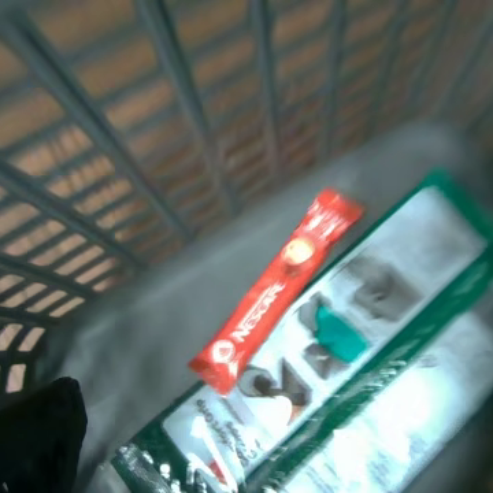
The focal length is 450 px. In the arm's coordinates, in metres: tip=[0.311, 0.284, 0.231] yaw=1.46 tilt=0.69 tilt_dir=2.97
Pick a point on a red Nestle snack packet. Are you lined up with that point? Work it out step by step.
Red Nestle snack packet: pixel (218, 363)
Going straight down, the gripper lands at: (275, 370)
Offset right in the image ≈ -0.038 m
Offset up in the image ≈ 0.004 m
Image right, in the arm's axes = (cos(yaw), sin(yaw)) = (cos(1.46), sin(1.46)) = (0.111, 0.994)
Image up, in the arm's axes = (-sin(yaw), cos(yaw)) = (-0.994, 0.111)
Move = offset right × image right + offset up × image up = -0.038 × (0.111, 0.994) + 0.004 × (-0.994, 0.111) = (-0.008, -0.037) m
New position = tip + move = (0.311, 0.284) + (-0.008, -0.037) = (0.303, 0.247) m
Distance to move = √((-0.008)² + (-0.037)²) = 0.038 m
Lined up (within 0.02 m)? 0.038 ≥ 0.02, so no
